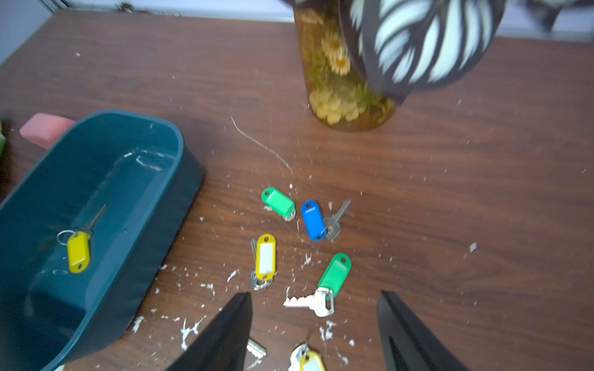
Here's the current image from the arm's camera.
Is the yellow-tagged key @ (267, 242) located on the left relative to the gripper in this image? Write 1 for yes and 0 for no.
1
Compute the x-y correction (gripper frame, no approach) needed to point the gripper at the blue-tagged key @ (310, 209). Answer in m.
0.002 m right; 0.053 m down
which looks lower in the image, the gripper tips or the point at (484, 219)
the gripper tips
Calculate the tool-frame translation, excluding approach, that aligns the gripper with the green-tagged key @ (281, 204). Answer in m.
0.034 m left; 0.049 m down
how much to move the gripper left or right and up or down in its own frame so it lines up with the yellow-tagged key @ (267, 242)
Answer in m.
0.050 m left; 0.081 m down
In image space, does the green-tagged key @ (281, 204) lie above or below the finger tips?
above
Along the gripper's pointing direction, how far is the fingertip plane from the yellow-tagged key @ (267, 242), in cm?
13.3 cm
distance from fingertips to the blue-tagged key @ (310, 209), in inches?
6.6 in
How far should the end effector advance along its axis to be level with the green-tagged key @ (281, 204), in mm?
166 mm
